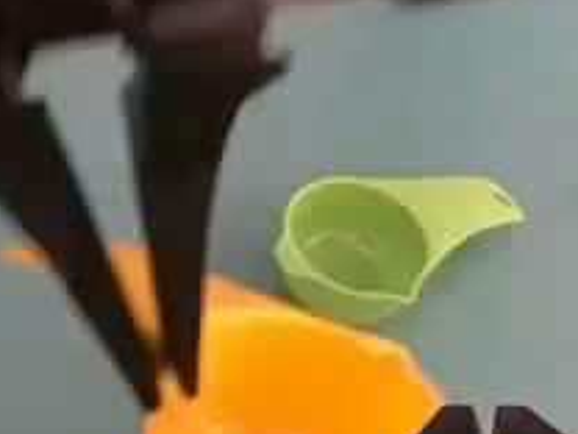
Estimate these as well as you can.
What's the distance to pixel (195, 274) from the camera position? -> 7.8 inches
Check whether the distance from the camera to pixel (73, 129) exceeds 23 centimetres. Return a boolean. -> true
